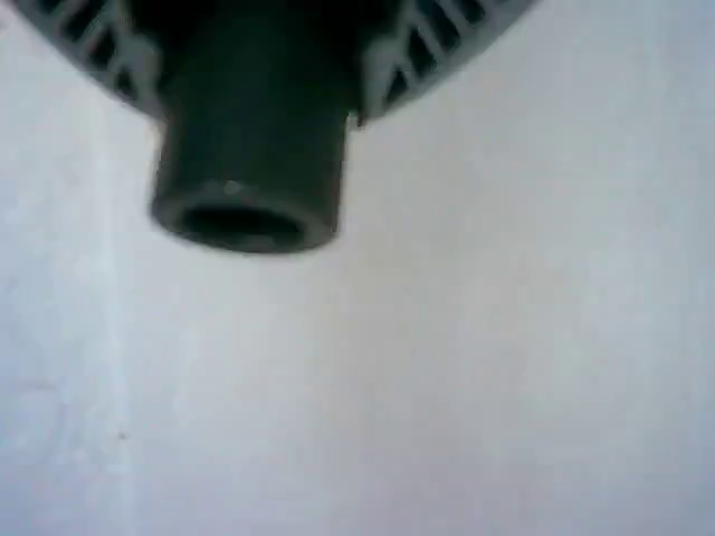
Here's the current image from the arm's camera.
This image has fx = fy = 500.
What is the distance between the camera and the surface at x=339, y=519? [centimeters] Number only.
25.2

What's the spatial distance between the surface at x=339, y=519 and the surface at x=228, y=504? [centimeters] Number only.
6.1

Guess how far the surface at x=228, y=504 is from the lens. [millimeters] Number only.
267

